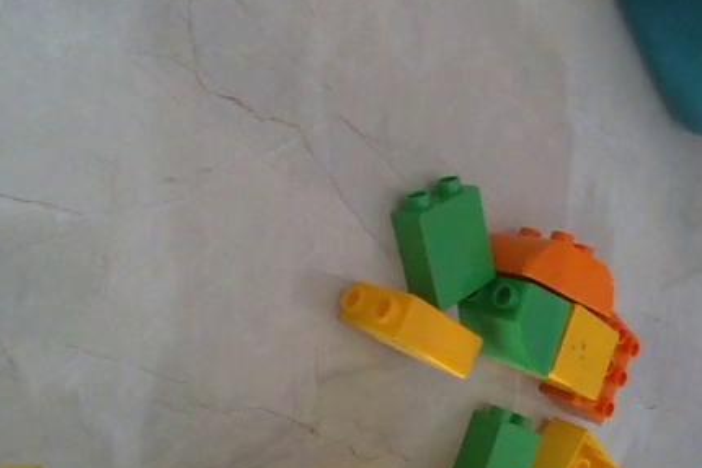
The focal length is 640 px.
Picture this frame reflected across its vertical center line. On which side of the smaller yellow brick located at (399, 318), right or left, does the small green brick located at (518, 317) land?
left
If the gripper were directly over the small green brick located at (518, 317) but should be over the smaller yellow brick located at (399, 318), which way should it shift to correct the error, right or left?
left
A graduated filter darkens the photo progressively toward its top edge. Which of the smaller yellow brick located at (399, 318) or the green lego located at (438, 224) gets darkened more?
the green lego
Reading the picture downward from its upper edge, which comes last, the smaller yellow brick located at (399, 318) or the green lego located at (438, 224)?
the smaller yellow brick
